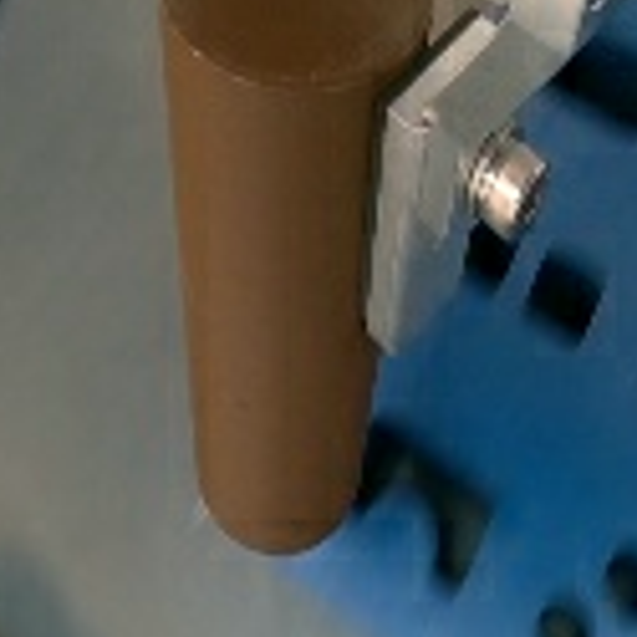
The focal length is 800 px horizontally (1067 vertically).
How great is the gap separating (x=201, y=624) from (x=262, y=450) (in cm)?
20.6

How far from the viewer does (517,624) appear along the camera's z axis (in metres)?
0.273

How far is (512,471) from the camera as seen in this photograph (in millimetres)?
285

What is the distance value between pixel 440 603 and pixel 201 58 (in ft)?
0.675

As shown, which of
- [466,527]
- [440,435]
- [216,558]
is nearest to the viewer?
[440,435]

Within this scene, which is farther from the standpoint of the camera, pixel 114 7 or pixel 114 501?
pixel 114 7

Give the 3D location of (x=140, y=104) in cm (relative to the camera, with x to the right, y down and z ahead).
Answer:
(-9.3, -8.3, 41.1)

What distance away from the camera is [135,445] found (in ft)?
1.208

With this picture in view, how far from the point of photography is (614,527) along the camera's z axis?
27.5 cm

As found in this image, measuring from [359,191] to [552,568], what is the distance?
187mm

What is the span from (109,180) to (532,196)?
326 millimetres

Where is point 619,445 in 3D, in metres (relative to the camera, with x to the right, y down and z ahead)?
(0.104, 0.033, 0.281)

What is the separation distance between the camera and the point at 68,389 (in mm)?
381

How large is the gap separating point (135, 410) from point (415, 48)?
0.932 feet

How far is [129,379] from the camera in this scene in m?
0.376

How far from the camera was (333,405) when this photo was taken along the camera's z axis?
0.503 ft

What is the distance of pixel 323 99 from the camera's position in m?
0.110

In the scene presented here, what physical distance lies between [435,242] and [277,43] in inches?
1.26

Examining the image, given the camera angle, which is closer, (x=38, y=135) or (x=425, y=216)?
(x=425, y=216)

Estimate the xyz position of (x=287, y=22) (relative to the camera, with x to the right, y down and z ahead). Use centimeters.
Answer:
(-0.4, -3.1, 11.4)

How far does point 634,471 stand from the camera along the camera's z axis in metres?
0.278

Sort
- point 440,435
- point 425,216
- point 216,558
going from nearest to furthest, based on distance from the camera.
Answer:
point 425,216, point 440,435, point 216,558
